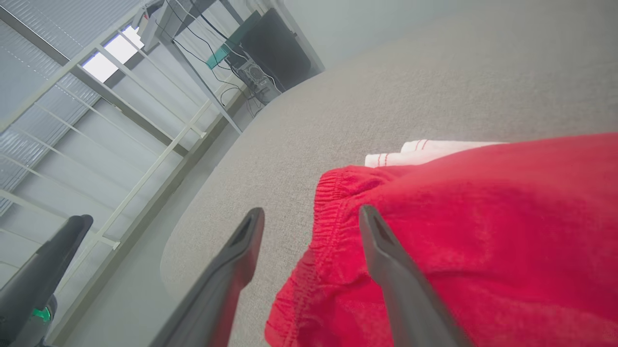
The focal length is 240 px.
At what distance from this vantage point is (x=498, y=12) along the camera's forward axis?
0.230m

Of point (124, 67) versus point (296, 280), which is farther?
point (124, 67)

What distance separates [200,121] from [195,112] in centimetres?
9.4

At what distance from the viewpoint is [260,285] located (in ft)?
0.727

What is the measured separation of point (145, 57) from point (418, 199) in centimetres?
251.5

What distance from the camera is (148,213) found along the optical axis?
2.072 m

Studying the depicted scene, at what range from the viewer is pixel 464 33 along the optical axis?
0.241 m

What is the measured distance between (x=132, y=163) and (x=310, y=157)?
2293 millimetres

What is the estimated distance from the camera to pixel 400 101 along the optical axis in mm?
232

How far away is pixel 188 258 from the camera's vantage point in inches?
14.07

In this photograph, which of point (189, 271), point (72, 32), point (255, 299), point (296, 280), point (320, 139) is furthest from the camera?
point (72, 32)

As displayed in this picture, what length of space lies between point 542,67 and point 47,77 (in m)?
2.606

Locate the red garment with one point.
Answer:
(483, 217)

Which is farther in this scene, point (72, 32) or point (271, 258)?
point (72, 32)

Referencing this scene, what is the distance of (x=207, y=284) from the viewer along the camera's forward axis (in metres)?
0.067

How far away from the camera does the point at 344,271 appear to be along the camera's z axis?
10.7 cm

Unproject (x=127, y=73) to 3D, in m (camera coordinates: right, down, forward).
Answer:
(-1.437, -0.960, 1.849)

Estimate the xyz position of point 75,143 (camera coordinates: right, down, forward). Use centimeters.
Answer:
(-178.9, -38.3, 177.3)
